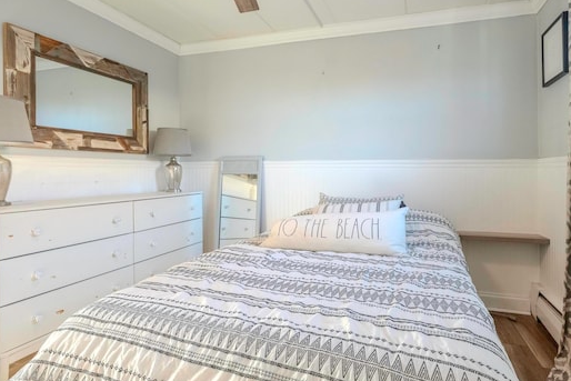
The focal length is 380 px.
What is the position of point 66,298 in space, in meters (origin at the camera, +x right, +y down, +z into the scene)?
(-1.22, 0.60, 2.08)

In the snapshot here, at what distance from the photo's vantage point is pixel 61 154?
254cm

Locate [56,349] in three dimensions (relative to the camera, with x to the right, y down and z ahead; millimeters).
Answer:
(-645, 447, 1046)

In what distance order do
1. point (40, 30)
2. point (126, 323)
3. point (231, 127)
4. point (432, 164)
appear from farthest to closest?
point (231, 127) > point (432, 164) > point (40, 30) > point (126, 323)

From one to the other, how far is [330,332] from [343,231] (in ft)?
3.45

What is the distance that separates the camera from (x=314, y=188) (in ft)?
10.7

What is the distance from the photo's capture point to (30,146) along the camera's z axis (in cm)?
230

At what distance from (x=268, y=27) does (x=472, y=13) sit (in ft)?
5.10

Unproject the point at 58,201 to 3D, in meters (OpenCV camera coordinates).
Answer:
(-1.38, 0.07, 2.30)

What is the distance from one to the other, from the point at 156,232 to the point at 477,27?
281cm

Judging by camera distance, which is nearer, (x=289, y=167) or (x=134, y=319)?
(x=134, y=319)

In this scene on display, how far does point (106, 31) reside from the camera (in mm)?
2883

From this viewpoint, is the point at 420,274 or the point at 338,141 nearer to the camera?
the point at 420,274

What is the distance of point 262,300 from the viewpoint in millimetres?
1210

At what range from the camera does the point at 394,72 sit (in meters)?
3.05

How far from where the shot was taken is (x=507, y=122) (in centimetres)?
281

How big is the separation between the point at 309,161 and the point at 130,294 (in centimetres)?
223

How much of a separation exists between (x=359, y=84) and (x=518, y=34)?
1142 millimetres

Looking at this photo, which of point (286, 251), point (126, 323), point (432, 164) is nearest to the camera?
point (126, 323)

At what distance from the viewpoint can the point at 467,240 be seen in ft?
9.18

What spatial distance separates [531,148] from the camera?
2762 mm

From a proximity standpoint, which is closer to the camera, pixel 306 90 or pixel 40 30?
pixel 40 30

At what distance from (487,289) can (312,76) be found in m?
2.18
